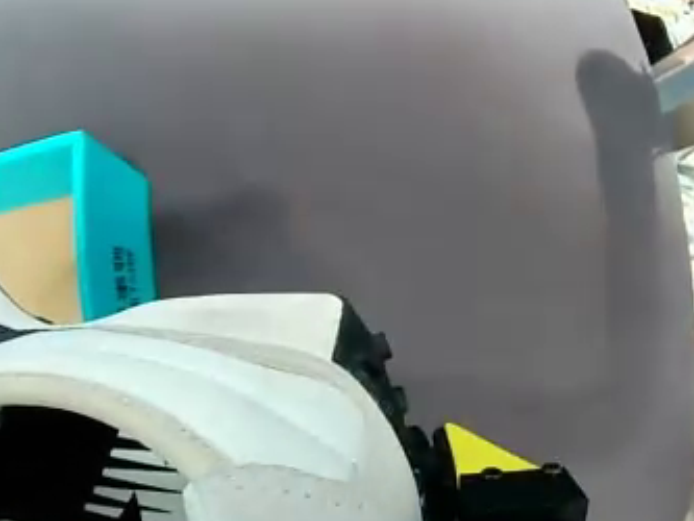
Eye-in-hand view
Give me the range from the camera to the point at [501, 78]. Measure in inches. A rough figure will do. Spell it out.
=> eighteen inches
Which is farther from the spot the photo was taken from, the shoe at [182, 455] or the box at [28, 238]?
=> the box
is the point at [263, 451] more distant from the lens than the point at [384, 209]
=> no
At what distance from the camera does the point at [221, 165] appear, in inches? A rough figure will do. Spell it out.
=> sixteen inches
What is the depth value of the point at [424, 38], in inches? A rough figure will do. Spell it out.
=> seventeen inches
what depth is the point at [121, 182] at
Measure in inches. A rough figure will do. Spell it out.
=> fourteen inches
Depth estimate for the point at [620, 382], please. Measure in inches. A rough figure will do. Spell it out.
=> seventeen inches
